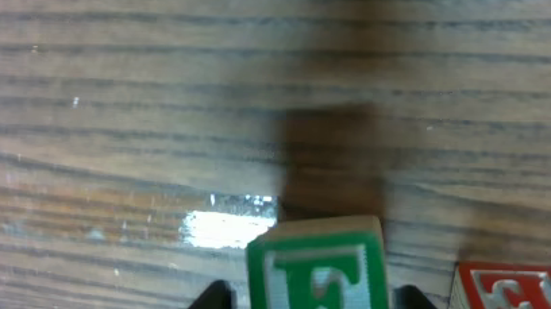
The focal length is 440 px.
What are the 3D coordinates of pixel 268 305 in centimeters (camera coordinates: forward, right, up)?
(9.1, -0.1, -3.1)

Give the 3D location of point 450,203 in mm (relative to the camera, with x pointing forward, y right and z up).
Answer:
(118, 49, -14)

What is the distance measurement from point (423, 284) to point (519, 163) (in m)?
0.047

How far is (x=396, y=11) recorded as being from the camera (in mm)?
100

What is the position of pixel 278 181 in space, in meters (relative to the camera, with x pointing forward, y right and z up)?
(0.123, 0.001, -0.007)

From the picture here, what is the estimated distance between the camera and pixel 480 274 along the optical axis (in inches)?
4.76

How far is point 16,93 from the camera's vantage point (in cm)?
12.4

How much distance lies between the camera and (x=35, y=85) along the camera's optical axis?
12.2 cm

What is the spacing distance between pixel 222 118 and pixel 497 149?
73mm

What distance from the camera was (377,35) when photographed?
0.338 ft

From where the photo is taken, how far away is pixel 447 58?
102 millimetres

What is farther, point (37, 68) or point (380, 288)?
point (37, 68)

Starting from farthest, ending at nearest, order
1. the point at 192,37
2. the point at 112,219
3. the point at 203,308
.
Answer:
the point at 112,219 > the point at 192,37 > the point at 203,308

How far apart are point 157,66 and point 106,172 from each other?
0.036m

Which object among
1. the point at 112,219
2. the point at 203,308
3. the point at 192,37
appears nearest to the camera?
the point at 203,308

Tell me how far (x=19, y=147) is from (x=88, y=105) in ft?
0.085

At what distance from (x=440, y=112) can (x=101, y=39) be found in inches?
3.45

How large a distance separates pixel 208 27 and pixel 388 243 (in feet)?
0.254

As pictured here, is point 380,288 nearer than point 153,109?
Yes

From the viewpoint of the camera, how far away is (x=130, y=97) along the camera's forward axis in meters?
0.120

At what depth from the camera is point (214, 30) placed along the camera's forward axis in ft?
0.357

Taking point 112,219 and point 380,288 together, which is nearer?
point 380,288

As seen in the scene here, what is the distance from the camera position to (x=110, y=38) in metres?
0.114
